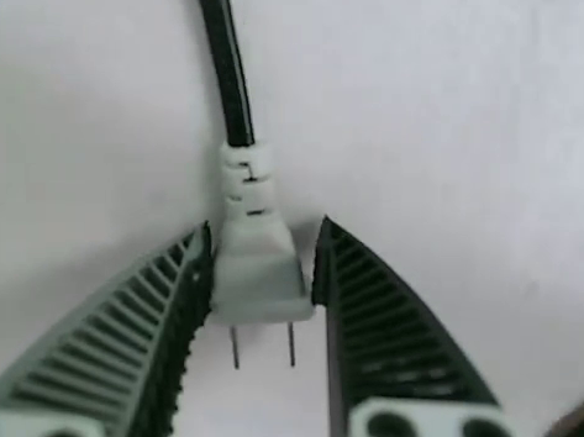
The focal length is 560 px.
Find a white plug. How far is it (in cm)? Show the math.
Pixel: (258, 275)
Edge pixels: (252, 145), (263, 323)
Size in the image = √((263 - 252)² + (323 - 145)²) = 178 px
Actual size ≈ 3.8 cm
Depth = focal length × actual size / size in the image = 560 × 3.8 / 178 = 12.0 cm
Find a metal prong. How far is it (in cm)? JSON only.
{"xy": [236, 362], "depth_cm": 15.0}
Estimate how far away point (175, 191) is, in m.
0.13
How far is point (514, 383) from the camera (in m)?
0.17
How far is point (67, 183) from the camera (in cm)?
12.7
